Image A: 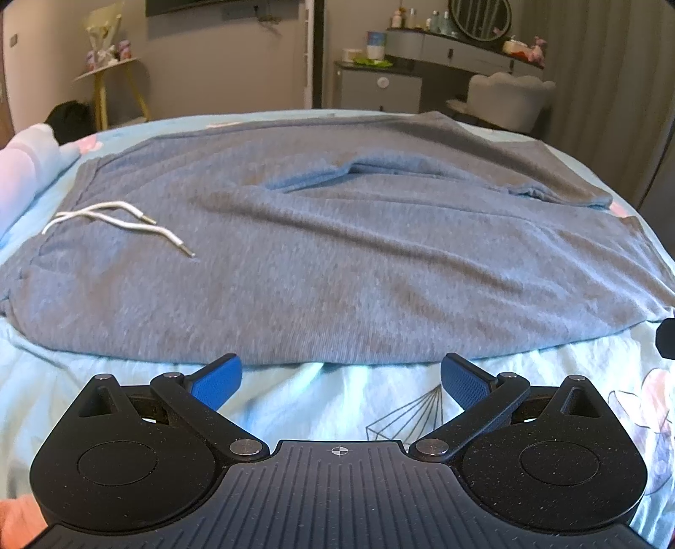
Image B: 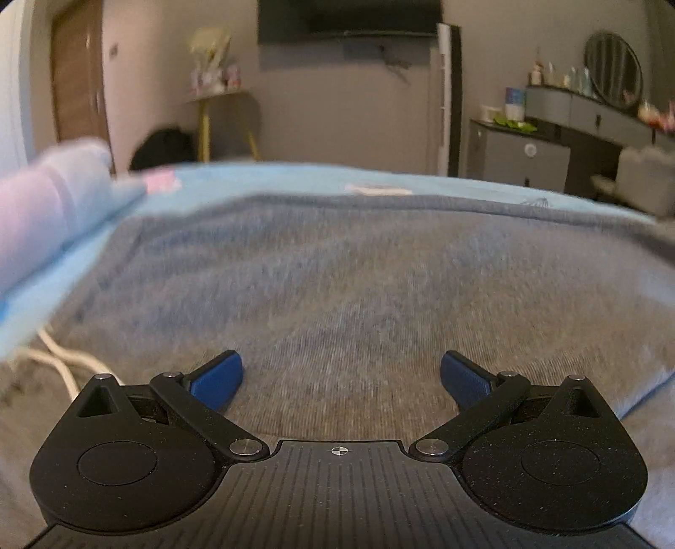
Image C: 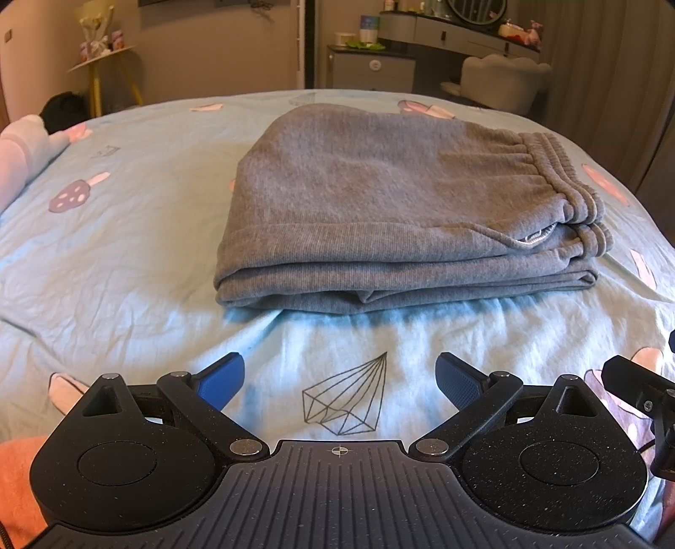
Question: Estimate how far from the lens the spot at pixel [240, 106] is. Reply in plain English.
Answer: Looking through the camera, the spot at pixel [240, 106] is about 21.1 inches away.

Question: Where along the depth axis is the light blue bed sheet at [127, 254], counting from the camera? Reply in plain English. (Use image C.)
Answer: Measured from the camera, the light blue bed sheet at [127, 254] is 10.1 inches away.

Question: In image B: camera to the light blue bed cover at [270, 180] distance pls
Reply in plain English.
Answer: The camera's distance to the light blue bed cover at [270, 180] comes out to 16.4 inches.

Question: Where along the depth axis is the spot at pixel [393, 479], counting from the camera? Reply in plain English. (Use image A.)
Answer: The spot at pixel [393, 479] sits 2.0 inches from the camera.

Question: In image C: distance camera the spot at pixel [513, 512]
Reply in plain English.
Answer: The camera is separated from the spot at pixel [513, 512] by 1.5 inches.

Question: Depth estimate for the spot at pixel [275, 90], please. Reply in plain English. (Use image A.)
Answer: The camera sees the spot at pixel [275, 90] at a depth of 62.1 inches.

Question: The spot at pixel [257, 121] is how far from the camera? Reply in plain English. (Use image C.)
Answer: The range from the camera to the spot at pixel [257, 121] is 18.5 inches.

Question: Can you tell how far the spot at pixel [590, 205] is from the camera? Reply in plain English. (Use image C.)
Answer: The spot at pixel [590, 205] has a depth from the camera of 8.3 inches.

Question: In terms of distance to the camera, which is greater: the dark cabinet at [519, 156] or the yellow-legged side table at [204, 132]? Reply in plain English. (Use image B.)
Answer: Comparing the yellow-legged side table at [204, 132] and the dark cabinet at [519, 156], the more distant object is the yellow-legged side table.

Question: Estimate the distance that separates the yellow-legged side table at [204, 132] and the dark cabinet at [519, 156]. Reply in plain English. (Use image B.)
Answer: The 3D distance between the yellow-legged side table at [204, 132] and the dark cabinet at [519, 156] comes to 57.0 inches.

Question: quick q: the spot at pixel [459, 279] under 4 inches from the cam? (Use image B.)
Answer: no

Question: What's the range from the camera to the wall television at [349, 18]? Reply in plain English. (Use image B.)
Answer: The camera's distance to the wall television at [349, 18] comes out to 45.3 inches.

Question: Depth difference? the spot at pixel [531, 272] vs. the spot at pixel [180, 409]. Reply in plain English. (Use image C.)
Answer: The depth of the spot at pixel [531, 272] exceeds that of the spot at pixel [180, 409] by 5.3 inches.

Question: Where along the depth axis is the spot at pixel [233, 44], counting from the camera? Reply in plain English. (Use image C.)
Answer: The camera sees the spot at pixel [233, 44] at a depth of 52.8 inches.

